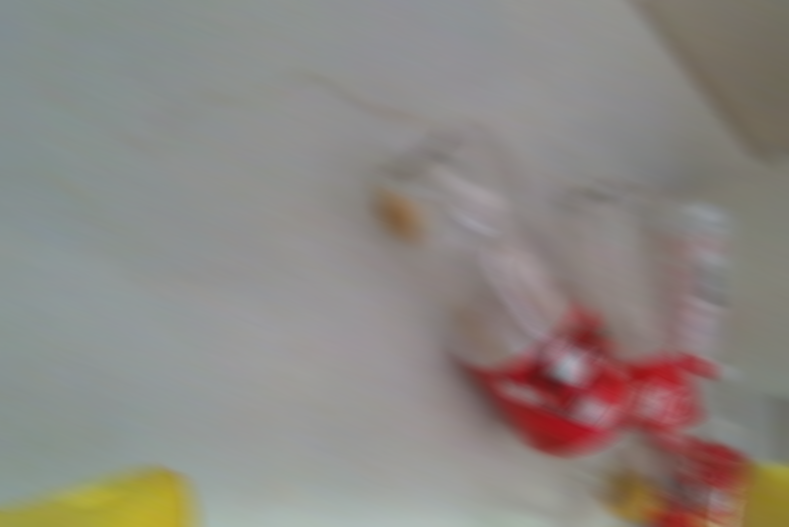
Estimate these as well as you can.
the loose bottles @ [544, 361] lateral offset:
4.0 cm to the right
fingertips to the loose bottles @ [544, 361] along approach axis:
15.0 cm
